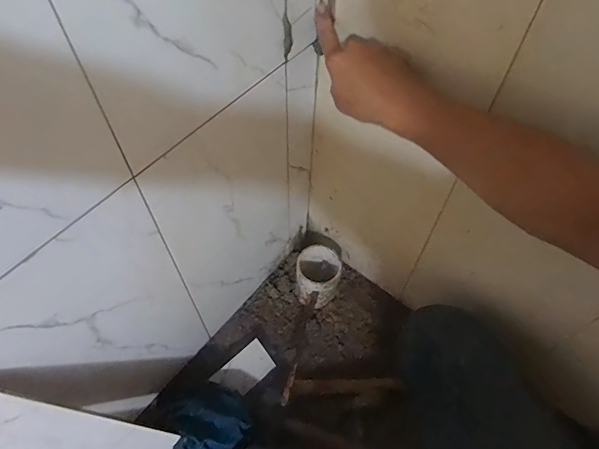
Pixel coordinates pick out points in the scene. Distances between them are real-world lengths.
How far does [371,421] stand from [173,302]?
463mm

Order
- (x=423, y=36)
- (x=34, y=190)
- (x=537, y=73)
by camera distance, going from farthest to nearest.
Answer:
1. (x=423, y=36)
2. (x=537, y=73)
3. (x=34, y=190)

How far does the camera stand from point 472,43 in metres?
0.449

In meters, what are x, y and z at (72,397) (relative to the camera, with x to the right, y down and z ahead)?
(-0.342, 0.260, 0.651)

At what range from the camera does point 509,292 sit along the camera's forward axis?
730 millimetres

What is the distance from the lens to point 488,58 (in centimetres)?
44.7

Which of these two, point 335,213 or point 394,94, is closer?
point 394,94

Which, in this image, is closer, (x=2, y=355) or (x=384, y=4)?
(x=2, y=355)

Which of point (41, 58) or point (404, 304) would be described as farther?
point (404, 304)

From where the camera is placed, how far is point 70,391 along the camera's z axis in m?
0.644

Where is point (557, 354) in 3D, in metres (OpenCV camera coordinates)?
(0.430, 0.217, 0.726)

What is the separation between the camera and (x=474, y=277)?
74.9 centimetres

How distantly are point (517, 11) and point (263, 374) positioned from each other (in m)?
0.722

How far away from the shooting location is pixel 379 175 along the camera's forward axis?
2.338ft

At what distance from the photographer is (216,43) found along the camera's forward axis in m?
0.441

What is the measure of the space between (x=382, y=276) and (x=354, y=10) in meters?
0.536

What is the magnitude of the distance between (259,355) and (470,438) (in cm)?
42.5

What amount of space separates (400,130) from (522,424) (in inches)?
16.46

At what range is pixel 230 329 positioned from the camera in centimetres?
87.3

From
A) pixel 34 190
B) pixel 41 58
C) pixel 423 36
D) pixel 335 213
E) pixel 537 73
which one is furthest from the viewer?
pixel 335 213

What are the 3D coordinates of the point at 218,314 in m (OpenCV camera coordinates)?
(-0.147, 0.163, 0.786)

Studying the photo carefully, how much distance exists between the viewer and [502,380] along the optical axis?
602 mm

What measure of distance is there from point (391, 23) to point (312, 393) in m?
0.674
